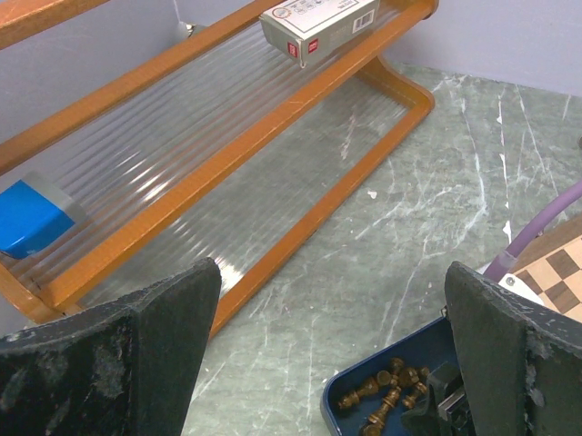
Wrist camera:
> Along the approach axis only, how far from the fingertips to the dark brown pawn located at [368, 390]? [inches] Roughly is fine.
approx. 1 in
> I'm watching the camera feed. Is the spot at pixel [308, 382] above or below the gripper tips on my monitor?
below
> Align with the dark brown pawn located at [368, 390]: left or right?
right
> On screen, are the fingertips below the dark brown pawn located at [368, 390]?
no
